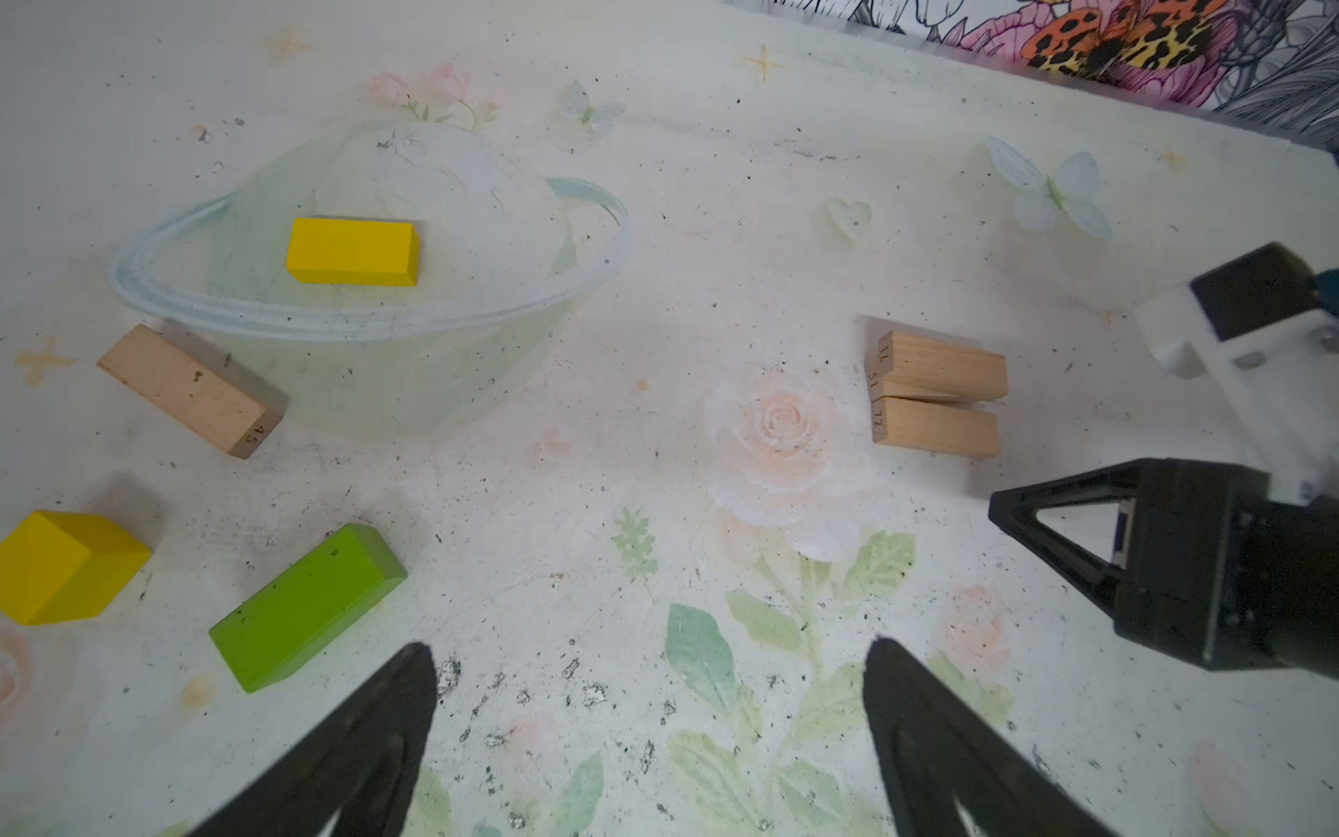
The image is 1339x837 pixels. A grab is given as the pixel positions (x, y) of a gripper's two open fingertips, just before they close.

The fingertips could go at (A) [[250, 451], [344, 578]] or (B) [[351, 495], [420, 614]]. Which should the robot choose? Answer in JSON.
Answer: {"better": "B", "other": "finger_hits_object"}

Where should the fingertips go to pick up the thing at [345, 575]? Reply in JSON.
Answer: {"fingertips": [[294, 552], [361, 649]]}

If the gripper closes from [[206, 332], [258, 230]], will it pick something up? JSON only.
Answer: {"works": false, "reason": "misses"}

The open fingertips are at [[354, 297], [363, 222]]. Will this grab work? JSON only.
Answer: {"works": true}

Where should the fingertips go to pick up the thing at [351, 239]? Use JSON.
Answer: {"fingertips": [[354, 302], [365, 216]]}

